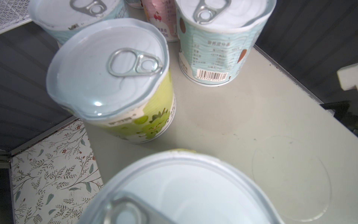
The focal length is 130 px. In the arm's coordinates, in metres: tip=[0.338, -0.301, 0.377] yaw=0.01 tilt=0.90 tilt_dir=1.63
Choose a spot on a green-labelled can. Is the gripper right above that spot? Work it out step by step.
Green-labelled can: pixel (108, 73)
Spot straight below the gripper: (179, 183)
Error right in the picture ≈ -0.039 m
Error up in the picture ≈ 0.059 m
Picture right, in the arm's axes = (cos(yaw), sin(yaw)) = (cos(0.01), sin(0.01)) = (1.000, 0.010)
Picture up, in the arm's axes = (-sin(yaw), cos(yaw)) = (-0.010, 1.000)
Move = error right * picture right + error up * picture up = -0.039 * (1.000, 0.010) + 0.059 * (-0.010, 1.000) = (-0.040, 0.059) m
Target = tip + move = (0.338, -0.301) + (-0.040, 0.059) = (0.298, -0.242) m
Distance to move = sqrt((-0.040)^2 + 0.059^2) = 0.071 m
Lined up (within 0.02 m)? 0.071 >= 0.02, so no
